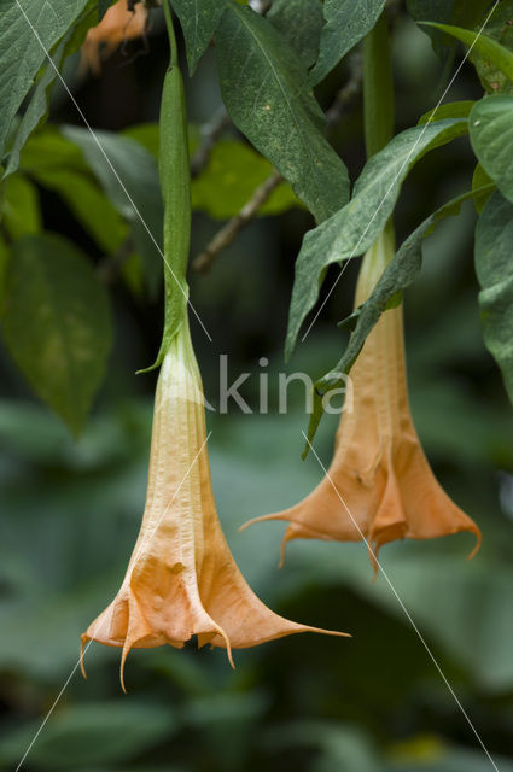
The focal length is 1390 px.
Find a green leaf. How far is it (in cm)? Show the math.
Position in the image: (382, 303)
Edge pixels: (304, 452), (490, 185)
Size in pixels = sqrt((490 - 304)^2 + (452 - 185)^2) = 325 px
True size ≈ 15.9 cm
Distance = focal length * true size / size in pixels = 1390 * 15.9 / 325 = 68.0 cm
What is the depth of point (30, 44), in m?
0.71
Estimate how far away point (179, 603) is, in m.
0.69
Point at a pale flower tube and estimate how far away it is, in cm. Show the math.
Position in the image: (184, 539)
Edge pixels: (180, 329), (187, 637)
Size in pixels = sqrt((187 - 180)^2 + (637 - 329)^2) = 308 px
True size ≈ 15.7 cm
Distance = focal length * true size / size in pixels = 1390 * 15.7 / 308 = 70.9 cm
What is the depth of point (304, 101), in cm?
73.5
